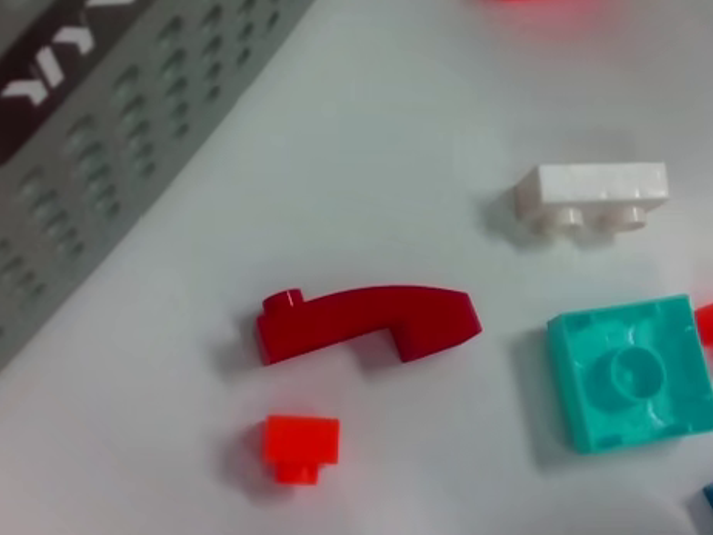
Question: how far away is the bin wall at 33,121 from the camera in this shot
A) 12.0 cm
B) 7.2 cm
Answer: A

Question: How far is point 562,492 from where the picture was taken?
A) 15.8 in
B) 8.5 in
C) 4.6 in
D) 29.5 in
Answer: B

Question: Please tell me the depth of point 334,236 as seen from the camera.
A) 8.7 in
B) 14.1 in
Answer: A

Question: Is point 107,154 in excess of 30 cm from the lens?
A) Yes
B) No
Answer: B

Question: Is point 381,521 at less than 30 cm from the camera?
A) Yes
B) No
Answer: A

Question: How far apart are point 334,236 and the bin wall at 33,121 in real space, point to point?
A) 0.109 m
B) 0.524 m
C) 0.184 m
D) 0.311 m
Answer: A

